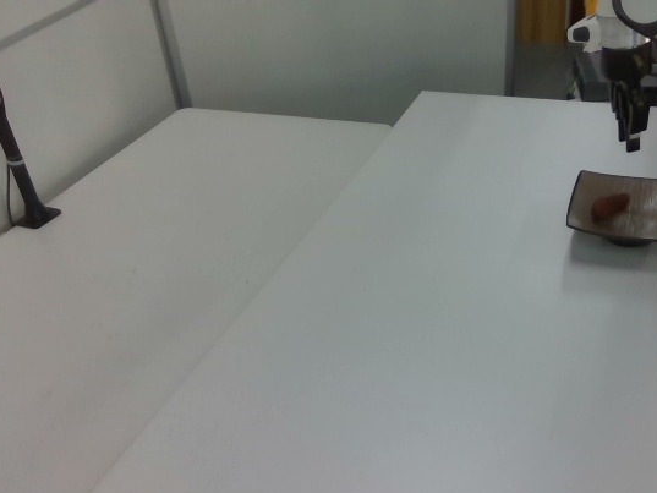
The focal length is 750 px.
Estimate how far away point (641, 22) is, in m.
1.002
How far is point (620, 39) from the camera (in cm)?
112.6
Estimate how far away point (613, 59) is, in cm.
115.8
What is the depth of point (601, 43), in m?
1.157
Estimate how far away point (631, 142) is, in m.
1.230
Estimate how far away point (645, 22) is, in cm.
99.9
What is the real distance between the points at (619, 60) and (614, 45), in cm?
2.7
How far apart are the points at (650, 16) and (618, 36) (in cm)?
13.8
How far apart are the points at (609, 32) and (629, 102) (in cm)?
11.8
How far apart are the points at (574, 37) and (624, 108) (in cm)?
13.9
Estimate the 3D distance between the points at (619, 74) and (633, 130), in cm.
9.3
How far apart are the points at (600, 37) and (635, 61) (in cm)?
6.6
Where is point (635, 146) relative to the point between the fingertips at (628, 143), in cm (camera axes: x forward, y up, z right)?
-3.3, -1.1, 0.1
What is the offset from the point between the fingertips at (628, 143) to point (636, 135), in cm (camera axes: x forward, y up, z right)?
-4.6, 0.5, -0.1
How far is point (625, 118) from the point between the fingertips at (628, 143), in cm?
7.0
